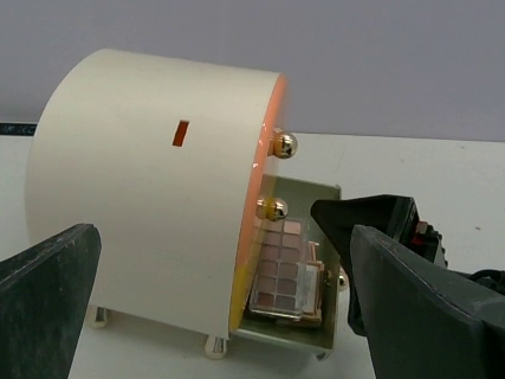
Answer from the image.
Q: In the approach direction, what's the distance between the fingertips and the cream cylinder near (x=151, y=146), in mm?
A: 147 millimeters.
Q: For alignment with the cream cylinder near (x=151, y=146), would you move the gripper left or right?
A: Left.
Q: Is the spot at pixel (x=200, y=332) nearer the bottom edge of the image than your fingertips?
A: Yes.
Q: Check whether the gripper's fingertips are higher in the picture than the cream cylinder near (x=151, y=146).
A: No.
